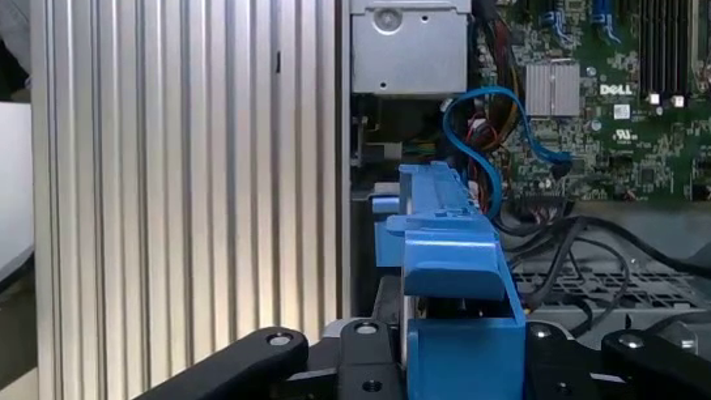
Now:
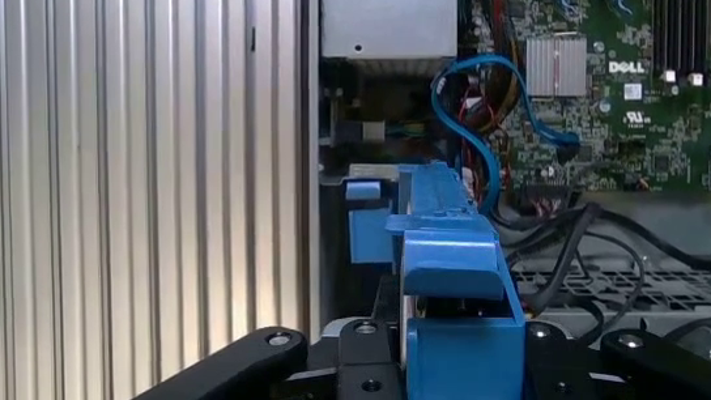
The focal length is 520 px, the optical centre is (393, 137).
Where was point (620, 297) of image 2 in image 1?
[608, 296]
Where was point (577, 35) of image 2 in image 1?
[571, 61]
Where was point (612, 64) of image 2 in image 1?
[603, 87]
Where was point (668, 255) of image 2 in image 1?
[653, 258]
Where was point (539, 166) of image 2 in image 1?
[537, 179]
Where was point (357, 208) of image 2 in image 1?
[380, 220]
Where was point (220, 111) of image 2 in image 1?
[248, 129]
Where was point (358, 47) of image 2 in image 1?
[383, 84]
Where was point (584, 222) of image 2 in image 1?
[576, 230]
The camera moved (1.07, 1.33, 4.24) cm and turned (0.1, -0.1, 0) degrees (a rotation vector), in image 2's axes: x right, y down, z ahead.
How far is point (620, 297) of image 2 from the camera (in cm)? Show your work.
In image 1: (608, 296)
Lens distortion: small
Without the rotation = (608, 296) rotated by (-0.1, 0.1, 0) degrees = (609, 297)
Shift in x = 609 - 620 = -11 px
Pixels from centre = 609 - 393 = 216 px
Depth = (focal length × move right - pixels from centre × move ahead) / shift = (520 × 1.07 - 216 × 4.24) / (-11) = (556.4 - 915.84) / (-11) = -359.44 / (-11) = 32.7 cm
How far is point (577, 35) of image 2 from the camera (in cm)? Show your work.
In image 1: (571, 61)
Lens distortion: small
Without the rotation = (571, 61) rotated by (-0.1, 0.1, 0) degrees = (572, 62)
Shift in y = 62 - 35 = 27 px
Pixels from centre = 62 - 137 = -75 px
Depth = (focal length × move down - pixels from centre × move ahead) / shift = (520 × 1.33 - (-75) × 4.24) / 27 = (691.6 - (-318)) / 27 = 1009.6 / 27 = 37.4 cm
